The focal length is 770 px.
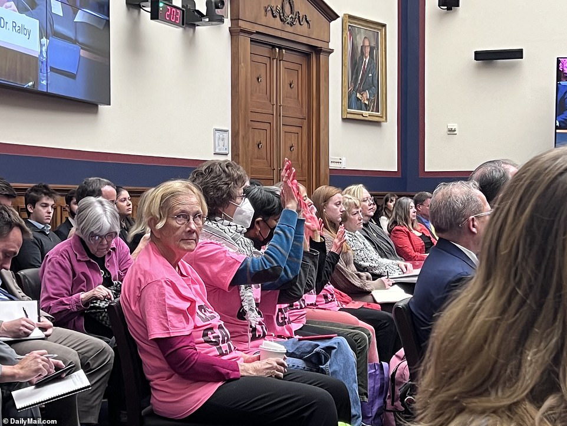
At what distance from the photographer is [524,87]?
11297 mm

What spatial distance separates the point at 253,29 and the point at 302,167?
1934 mm

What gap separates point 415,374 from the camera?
302 centimetres

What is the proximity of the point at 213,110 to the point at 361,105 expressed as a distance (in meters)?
2.99

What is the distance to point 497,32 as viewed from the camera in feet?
37.4

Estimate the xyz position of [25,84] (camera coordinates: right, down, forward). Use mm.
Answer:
(-1999, -992, 5934)

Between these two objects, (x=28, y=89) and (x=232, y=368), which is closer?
(x=232, y=368)

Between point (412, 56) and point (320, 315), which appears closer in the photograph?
point (320, 315)

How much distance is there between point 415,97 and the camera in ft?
38.2

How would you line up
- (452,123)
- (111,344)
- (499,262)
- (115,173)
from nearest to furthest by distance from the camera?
(499,262)
(111,344)
(115,173)
(452,123)

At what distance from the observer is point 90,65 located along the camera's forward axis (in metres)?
6.65

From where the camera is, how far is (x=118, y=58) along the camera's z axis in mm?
7090

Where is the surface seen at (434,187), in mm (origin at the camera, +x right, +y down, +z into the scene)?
(2269, -385, 11516)

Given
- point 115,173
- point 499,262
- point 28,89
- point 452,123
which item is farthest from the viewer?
point 452,123

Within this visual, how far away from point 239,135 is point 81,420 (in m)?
5.45

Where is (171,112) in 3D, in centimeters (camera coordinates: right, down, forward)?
(-113, -101, 775)

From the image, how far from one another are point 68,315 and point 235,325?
934 mm

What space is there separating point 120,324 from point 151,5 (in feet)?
16.5

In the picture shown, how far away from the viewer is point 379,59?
11.0 m

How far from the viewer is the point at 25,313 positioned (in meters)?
3.23

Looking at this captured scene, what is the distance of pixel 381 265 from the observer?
19.6 ft

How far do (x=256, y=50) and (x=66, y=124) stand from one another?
116 inches
